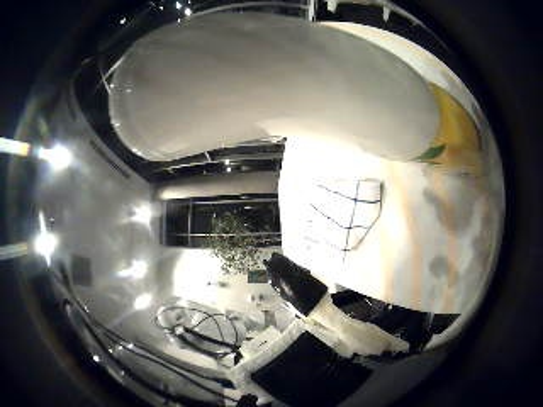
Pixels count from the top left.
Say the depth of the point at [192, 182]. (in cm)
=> Approximately 274.3 centimeters.
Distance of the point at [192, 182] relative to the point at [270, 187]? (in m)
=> About 1.855 meters apart.
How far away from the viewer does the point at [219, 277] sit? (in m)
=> 2.649 meters or so.
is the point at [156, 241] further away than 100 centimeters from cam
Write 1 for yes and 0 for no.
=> 1
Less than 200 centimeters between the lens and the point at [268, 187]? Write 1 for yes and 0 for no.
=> 0
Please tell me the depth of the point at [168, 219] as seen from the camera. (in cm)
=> About 309.1 centimeters from the camera.
